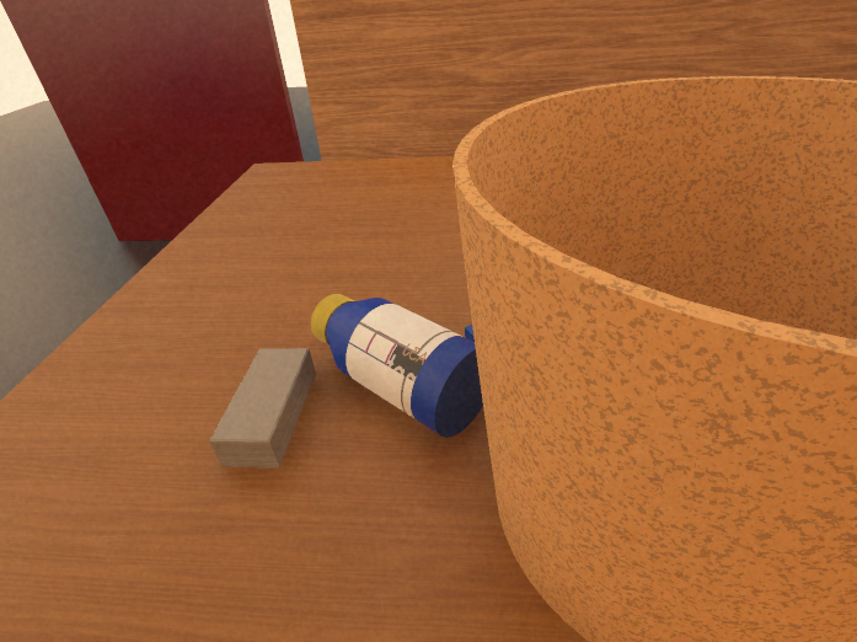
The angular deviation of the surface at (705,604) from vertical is 5 degrees.
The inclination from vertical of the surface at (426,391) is 32 degrees.
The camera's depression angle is 37 degrees.
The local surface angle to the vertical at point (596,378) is 4 degrees.
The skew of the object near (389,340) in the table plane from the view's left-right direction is 42 degrees.
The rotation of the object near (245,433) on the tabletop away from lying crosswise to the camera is 85 degrees.
